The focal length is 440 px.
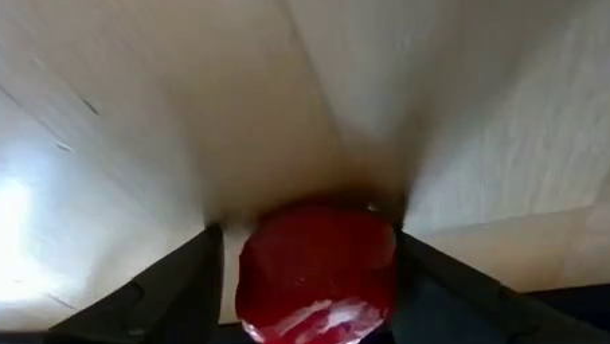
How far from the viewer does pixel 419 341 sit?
86 millimetres

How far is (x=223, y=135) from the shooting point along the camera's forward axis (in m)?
0.075

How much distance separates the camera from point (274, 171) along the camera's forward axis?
8.5cm

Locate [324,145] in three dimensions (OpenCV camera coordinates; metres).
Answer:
(0.003, -0.005, 0.080)

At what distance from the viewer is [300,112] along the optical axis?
7.2 centimetres

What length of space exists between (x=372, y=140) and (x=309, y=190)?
1.9 cm

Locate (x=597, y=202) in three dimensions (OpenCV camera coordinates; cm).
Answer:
(6.5, 0.7, 10.2)

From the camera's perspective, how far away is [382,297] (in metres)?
0.091

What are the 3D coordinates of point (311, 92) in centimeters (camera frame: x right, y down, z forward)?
(0.1, -1.2, 6.8)

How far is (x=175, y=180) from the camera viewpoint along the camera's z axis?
0.086 m

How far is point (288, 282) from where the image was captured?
0.086m

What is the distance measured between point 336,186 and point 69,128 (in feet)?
0.170

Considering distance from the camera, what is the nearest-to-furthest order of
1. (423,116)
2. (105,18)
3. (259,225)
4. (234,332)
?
1. (105,18)
2. (423,116)
3. (259,225)
4. (234,332)

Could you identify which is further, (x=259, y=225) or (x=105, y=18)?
(x=259, y=225)

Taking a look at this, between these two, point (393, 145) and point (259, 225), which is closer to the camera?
point (393, 145)

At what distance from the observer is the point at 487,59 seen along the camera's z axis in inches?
2.60

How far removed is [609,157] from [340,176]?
0.169 ft

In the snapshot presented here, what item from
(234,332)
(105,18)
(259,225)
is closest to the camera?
(105,18)

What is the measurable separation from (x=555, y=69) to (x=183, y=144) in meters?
0.061

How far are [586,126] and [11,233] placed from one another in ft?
0.410

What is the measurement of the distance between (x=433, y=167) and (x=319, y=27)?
0.041m

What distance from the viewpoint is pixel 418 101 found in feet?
0.236

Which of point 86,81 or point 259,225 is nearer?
point 86,81
